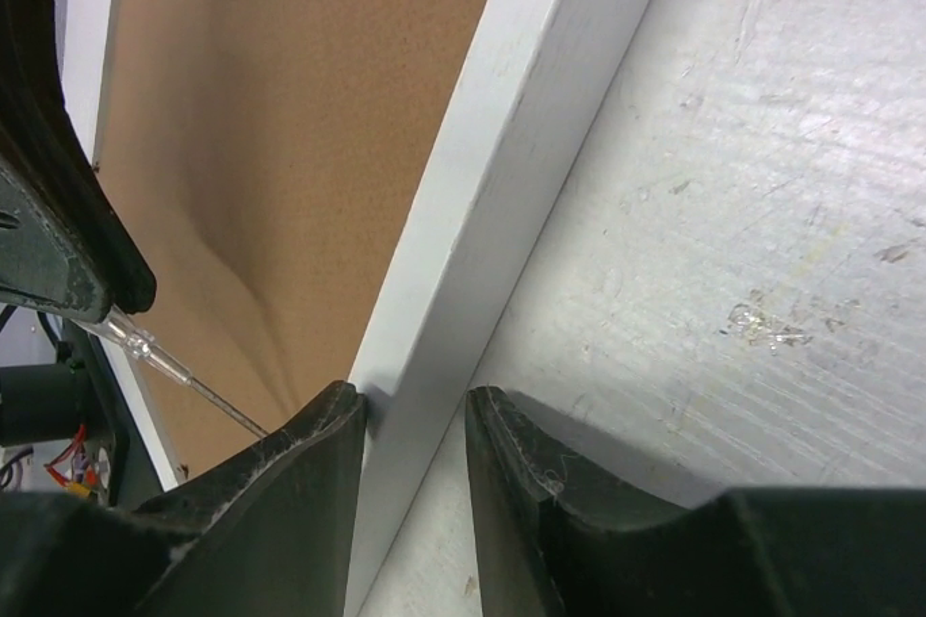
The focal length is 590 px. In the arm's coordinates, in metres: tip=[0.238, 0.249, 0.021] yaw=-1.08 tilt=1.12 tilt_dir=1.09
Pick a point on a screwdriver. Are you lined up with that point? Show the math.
Screwdriver: pixel (129, 338)
Going straight down, the gripper lands at: (414, 395)
Error right in the image ≈ -0.106 m
Error up in the image ≈ 0.011 m
Image right, in the arm's axes = (cos(yaw), sin(yaw)) = (cos(-1.08), sin(-1.08)) = (0.471, -0.882)
Image up, in the arm's axes = (-sin(yaw), cos(yaw)) = (0.882, 0.471)
Move = error right × image right + error up × image up = -0.106 × (0.471, -0.882) + 0.011 × (0.882, 0.471) = (-0.040, 0.099) m
Goal = tip + move = (0.238, 0.249) + (-0.040, 0.099) = (0.198, 0.348) m
Distance to move = √((-0.040)² + 0.099²) = 0.107 m
Lined up (within 0.02 m)? 0.107 ≥ 0.02, so no
